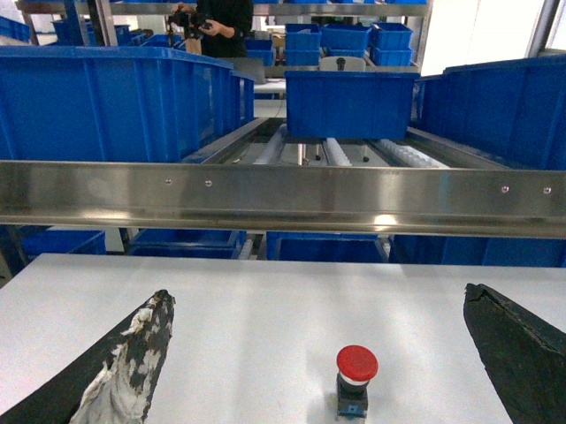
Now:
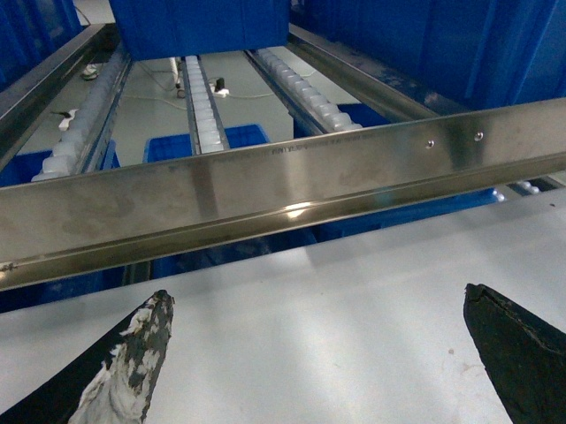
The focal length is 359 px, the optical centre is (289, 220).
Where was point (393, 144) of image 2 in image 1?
[475, 183]
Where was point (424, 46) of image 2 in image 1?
[512, 135]
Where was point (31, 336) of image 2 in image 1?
[211, 274]
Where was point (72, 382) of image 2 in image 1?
on the gripper
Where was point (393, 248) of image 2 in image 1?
[473, 277]
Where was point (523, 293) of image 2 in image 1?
out of view
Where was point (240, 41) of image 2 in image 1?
[369, 131]
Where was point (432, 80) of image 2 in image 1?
[516, 158]
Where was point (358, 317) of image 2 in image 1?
[437, 312]
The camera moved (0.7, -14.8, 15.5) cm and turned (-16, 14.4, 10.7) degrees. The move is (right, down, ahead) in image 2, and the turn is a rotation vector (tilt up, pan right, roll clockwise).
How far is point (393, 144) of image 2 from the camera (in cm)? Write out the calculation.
Same point in image 1: (475, 183)
Lens distortion: small
Without the rotation = (475, 183) rotated by (16, -14.4, -10.7) degrees = (363, 58)
Shift in y = 58 - 144 = -86 px
Pixels from centre = 58 - 220 = -162 px
Depth = (focal length * move down - pixels from centre * move ahead) / shift = (359 * (-14.8) - (-162) * 15.5) / (-86) = (-5313.2 - (-2511)) / (-86) = -2802.2 / (-86) = 32.6 cm
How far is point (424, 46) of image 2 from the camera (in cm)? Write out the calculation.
Same point in image 1: (512, 135)
Lens distortion: small
Without the rotation = (512, 135) rotated by (16, -14.4, -10.7) degrees = (392, 2)
Shift in y = 2 - 46 = -44 px
Pixels from centre = 2 - 220 = -218 px
Depth = (focal length * move down - pixels from centre * move ahead) / shift = (359 * (-14.8) - (-218) * 15.5) / (-44) = (-5313.2 - (-3379)) / (-44) = -1934.2 / (-44) = 44.0 cm
